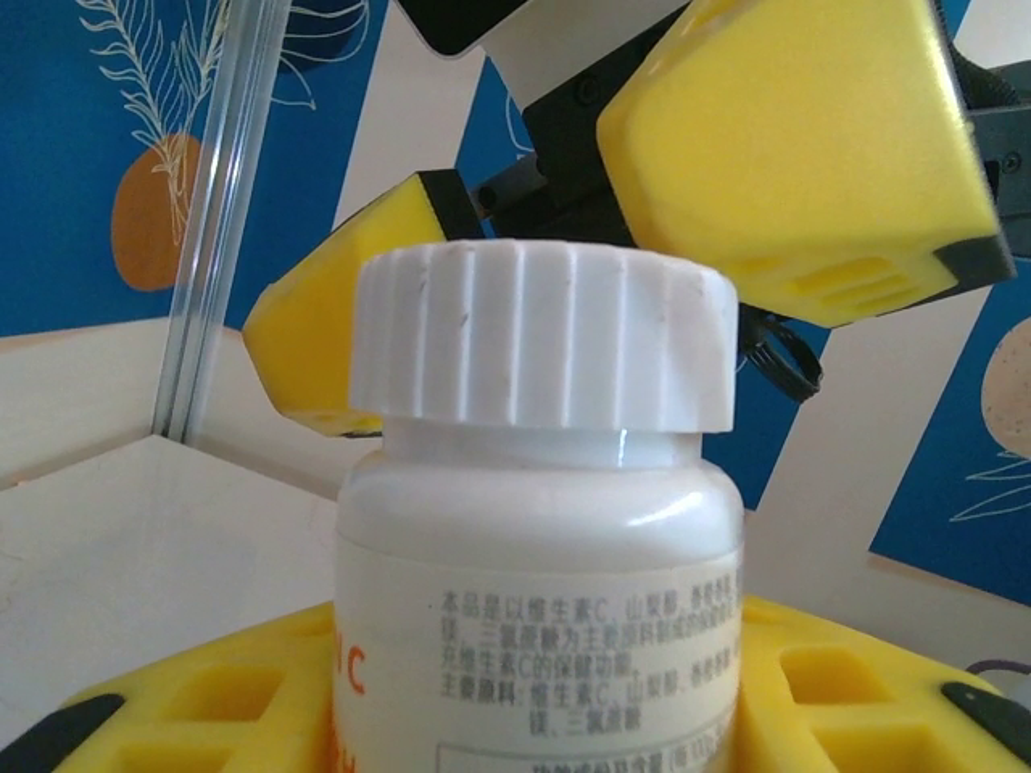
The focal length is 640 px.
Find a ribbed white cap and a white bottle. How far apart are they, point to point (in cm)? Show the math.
Ribbed white cap: at (488, 334), depth ≈ 5.2 cm
White bottle: at (538, 543), depth ≈ 5.0 cm
Gap across the image ≈ 1.7 cm
Depth gap = 5.2 − 5.0 = 0.2 cm
Total distance = √(gap across the image² + depth gap²) = √(1.7² + 0.2²) = 1.7 cm
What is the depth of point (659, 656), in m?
0.052
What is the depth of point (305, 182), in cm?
68.0
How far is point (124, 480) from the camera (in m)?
0.586
